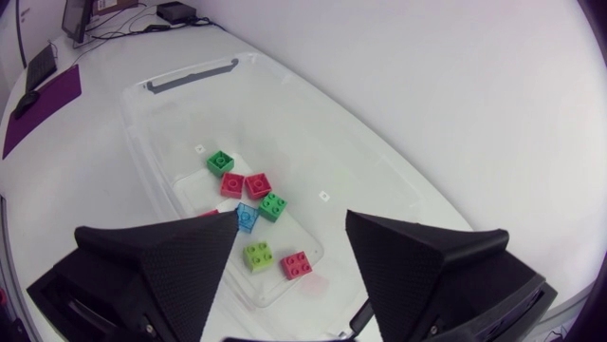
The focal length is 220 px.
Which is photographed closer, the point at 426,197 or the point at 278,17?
the point at 426,197

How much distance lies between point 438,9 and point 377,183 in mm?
393

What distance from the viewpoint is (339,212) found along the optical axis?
34.2 cm

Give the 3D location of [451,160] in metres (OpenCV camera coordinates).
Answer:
(0.388, 0.000, 0.432)

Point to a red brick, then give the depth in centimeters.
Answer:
(296, 264), 26.4 centimeters

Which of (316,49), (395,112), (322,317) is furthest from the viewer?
(316,49)

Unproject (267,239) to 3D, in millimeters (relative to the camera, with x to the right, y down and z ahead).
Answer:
(-39, 115, 295)

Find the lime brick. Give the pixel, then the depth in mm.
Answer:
(256, 256), 257 mm

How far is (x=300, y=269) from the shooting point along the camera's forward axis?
0.858 feet

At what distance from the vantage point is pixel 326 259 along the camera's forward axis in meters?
0.299

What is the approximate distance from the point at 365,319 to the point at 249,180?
25.7 cm

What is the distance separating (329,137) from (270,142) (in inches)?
4.31

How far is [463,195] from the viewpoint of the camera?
1.454 feet

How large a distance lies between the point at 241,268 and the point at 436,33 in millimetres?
549

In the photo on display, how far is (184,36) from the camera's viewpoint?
0.609 m

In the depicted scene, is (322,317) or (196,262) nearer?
(196,262)

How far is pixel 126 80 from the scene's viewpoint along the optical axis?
0.405 meters

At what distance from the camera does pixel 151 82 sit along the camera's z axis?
0.589 feet

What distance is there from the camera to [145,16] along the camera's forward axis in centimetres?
69.1
